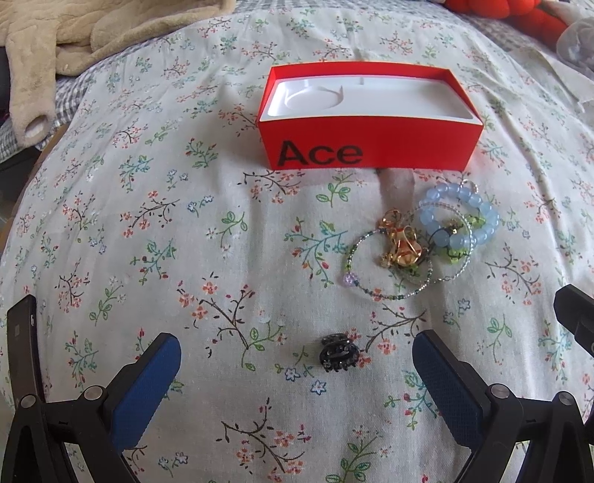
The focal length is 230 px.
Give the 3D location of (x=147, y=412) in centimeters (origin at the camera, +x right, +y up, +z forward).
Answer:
(-5.2, -5.5, 7.1)

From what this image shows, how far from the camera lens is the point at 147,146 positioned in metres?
0.265

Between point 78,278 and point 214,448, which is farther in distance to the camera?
point 78,278

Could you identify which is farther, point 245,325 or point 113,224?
point 113,224

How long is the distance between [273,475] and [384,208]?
0.208m

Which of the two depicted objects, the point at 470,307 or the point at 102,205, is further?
the point at 102,205

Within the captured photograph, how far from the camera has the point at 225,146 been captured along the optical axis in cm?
24.9

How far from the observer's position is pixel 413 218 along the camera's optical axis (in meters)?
0.199

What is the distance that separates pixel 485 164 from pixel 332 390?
24.2cm

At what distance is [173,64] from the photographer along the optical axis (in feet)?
1.234

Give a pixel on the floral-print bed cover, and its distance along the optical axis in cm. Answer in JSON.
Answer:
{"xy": [148, 223], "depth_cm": 21.7}

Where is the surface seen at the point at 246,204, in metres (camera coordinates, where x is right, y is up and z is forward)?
(-0.042, 0.037, 0.220)

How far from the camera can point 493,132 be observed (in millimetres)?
233

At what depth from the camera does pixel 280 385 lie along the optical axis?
0.156 meters

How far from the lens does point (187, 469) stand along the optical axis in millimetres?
126

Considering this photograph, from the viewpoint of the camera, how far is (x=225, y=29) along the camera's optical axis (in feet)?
1.149

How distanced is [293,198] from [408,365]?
15.0 cm

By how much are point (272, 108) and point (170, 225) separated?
12.9 centimetres
